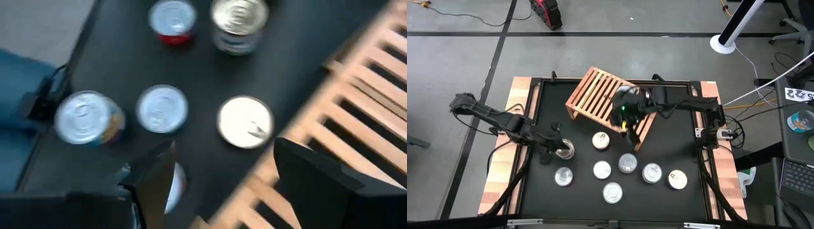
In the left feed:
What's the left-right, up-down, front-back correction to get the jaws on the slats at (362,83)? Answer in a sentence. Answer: Move 16 cm right, 1 cm up and 12 cm forward.
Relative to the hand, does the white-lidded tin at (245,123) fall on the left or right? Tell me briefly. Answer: Should be right.
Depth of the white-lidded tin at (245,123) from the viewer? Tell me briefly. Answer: Around 34 cm.
